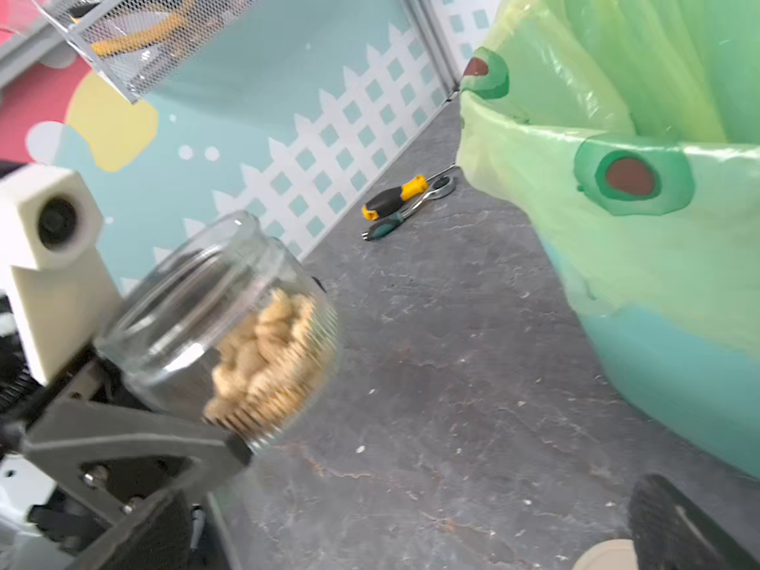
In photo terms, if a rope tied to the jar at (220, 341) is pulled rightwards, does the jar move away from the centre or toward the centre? toward the centre
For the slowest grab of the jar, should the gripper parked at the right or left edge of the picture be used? right
